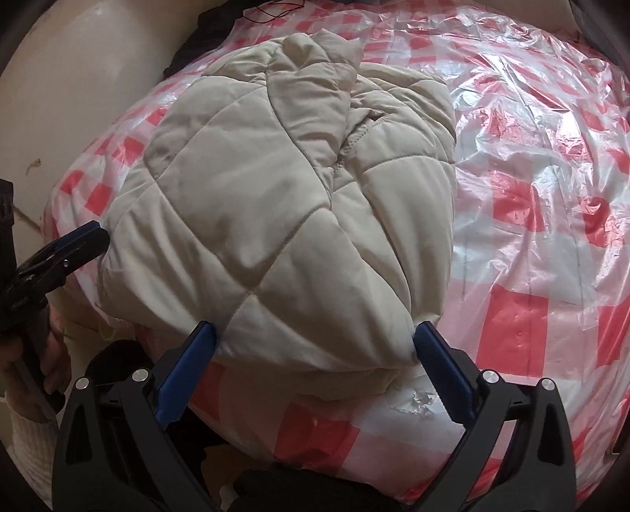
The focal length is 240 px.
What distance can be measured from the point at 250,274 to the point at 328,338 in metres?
0.04

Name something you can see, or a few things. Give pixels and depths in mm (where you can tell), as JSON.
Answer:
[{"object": "white sleeve", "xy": [33, 450]}, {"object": "sheet", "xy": [531, 196]}, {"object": "jacket", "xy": [295, 196], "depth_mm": 109}]

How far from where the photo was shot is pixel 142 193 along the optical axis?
12.2 centimetres

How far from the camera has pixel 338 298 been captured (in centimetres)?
9.6

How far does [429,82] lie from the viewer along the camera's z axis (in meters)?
0.18

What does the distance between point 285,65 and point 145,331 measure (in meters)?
0.29

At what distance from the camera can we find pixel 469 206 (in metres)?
0.16

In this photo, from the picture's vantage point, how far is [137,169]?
0.13 meters

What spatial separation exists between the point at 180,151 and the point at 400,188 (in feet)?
0.44

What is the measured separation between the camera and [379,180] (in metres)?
0.12

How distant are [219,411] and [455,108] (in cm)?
40.2

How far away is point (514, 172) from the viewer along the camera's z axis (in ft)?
0.53

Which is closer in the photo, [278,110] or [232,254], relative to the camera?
[232,254]

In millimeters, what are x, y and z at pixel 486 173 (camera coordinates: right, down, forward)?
(156, -75, 171)

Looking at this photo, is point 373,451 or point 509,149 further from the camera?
point 509,149

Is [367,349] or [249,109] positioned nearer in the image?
[367,349]

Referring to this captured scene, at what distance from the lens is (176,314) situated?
10.8cm

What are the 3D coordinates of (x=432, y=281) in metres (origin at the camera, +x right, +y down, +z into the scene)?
(0.060, 0.013, 0.113)
